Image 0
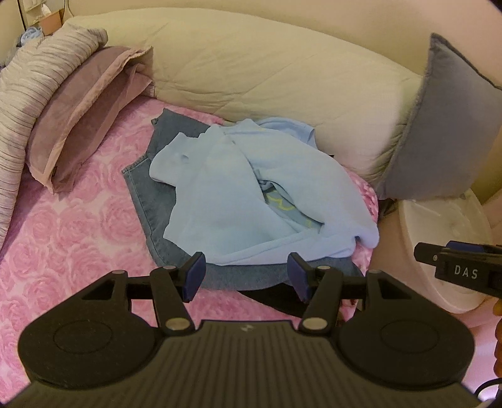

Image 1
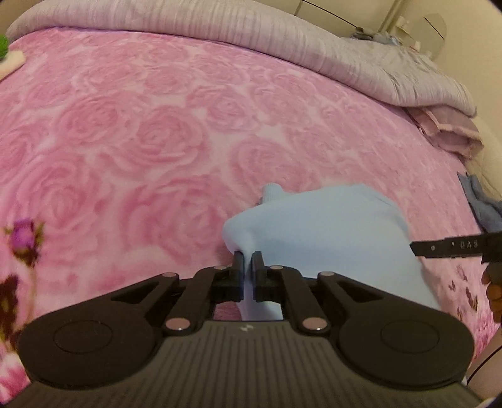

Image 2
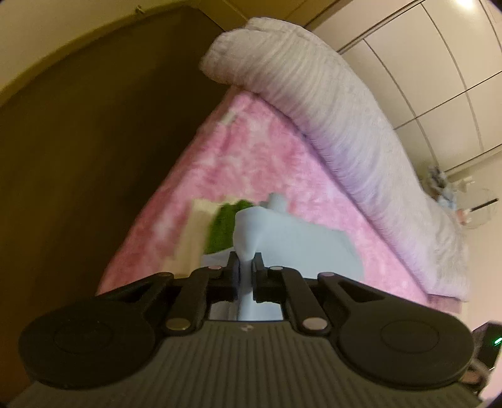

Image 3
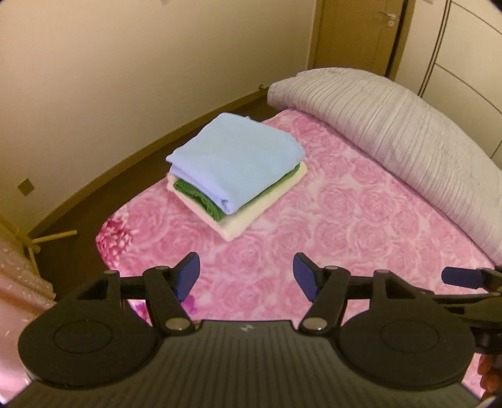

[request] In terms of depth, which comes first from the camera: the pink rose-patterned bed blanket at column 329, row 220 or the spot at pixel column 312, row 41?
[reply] That's the pink rose-patterned bed blanket at column 329, row 220.
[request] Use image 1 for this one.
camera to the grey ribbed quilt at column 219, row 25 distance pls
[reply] Close to 48.1 cm.
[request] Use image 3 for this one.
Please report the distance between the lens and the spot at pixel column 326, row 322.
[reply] It's about 6.1 cm away.
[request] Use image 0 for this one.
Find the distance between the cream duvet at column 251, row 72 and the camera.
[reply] I'd say 51.1 cm.
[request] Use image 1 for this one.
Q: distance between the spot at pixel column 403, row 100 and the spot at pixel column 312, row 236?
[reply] The distance is about 82.0 cm.
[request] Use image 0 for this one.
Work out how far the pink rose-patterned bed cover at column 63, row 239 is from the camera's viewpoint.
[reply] I'd say 41.6 cm.
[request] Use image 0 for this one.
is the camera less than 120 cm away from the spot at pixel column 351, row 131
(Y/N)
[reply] Y.
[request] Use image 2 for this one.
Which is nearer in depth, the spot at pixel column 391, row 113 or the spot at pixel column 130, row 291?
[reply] That's the spot at pixel column 130, row 291.
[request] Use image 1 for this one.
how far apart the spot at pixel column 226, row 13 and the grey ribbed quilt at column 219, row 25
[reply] Estimated: 4.5 cm.
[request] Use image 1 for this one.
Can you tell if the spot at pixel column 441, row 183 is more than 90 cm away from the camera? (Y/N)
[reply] N.
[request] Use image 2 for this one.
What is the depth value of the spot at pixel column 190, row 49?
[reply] It's about 123.1 cm away.
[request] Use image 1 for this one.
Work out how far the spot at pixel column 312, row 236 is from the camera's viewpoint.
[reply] The camera is 20.1 cm from the spot at pixel column 312, row 236.
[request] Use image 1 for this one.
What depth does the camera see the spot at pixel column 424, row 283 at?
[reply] Approximately 22.4 cm.
